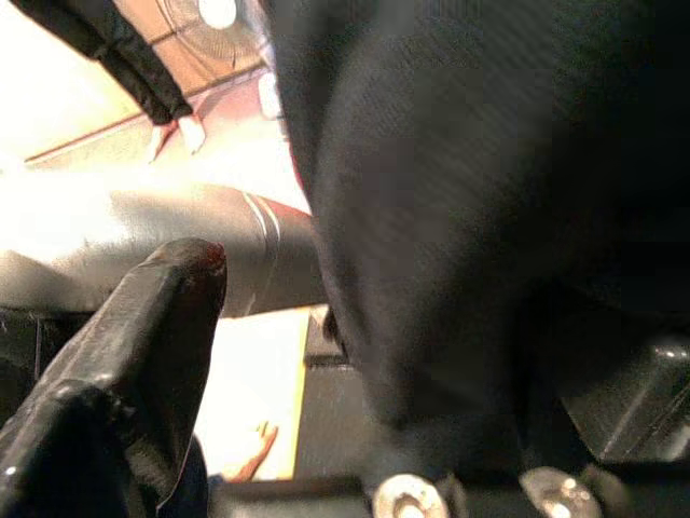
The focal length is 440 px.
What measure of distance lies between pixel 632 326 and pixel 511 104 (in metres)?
0.041

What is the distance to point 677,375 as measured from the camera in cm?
6.3

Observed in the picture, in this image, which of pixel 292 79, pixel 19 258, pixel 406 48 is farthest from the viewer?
pixel 19 258

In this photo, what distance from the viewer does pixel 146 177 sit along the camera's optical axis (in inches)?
9.34

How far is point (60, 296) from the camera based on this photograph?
0.677 feet

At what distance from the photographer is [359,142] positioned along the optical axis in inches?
2.60

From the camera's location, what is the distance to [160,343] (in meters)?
0.063

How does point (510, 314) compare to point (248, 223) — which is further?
point (248, 223)

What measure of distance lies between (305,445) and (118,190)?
812mm

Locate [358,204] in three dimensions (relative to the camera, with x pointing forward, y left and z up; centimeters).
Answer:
(7.3, -0.2, 0.8)

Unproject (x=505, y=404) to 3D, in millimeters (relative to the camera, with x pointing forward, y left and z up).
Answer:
(101, -37, -35)

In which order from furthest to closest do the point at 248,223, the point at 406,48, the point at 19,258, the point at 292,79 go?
the point at 248,223 > the point at 19,258 > the point at 292,79 > the point at 406,48

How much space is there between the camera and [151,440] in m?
0.060

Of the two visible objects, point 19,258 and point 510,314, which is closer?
point 510,314

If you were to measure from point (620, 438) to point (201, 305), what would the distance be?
0.075 metres

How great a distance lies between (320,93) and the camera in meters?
0.073

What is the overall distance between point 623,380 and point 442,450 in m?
0.056

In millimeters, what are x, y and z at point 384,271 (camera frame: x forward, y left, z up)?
(76, -7, -3)

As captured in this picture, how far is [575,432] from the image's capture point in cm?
9.0

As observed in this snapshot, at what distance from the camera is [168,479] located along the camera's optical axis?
0.217ft

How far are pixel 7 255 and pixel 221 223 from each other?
99mm

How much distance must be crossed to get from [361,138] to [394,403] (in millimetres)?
73

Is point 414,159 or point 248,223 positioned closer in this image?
point 414,159
